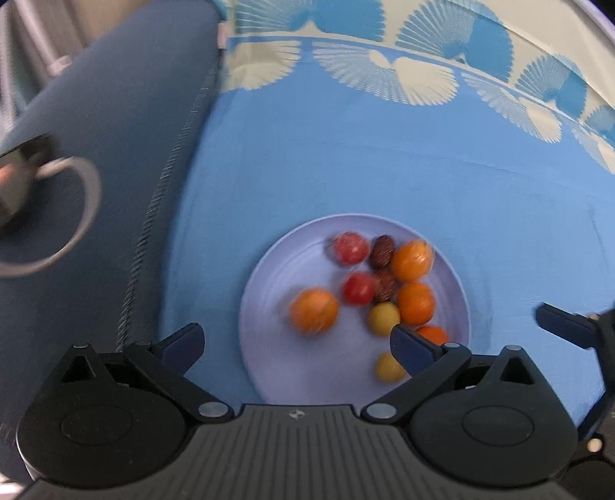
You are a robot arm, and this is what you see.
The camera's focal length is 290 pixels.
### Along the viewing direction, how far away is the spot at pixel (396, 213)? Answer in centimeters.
28.9 cm

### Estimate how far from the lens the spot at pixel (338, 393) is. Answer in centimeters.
20.9 cm

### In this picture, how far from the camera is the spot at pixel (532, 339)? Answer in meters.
0.222 m

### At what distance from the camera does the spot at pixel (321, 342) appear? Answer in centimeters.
22.6 cm

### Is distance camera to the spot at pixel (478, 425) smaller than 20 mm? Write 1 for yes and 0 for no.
0

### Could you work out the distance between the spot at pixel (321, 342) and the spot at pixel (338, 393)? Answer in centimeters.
4.4 cm

